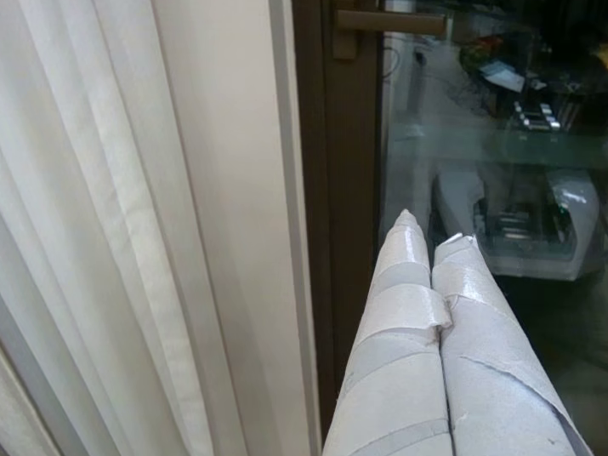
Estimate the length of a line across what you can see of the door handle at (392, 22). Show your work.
Actual size: about 11.8 cm
Edges: (333, 22), (446, 22)
Apparent size = 446 - 333 = 113 px
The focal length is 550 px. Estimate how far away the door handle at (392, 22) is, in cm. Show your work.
Distance from the camera = focal length * actual size / apparent size = 550 * 11.8 / 113 = 57.4 cm
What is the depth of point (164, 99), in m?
0.552
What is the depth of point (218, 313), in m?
0.819
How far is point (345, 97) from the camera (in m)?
0.675
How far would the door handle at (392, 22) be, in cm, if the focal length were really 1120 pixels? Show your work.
Distance from the camera = focal length * actual size / apparent size = 1120 * 11.8 / 113 = 117.0 cm
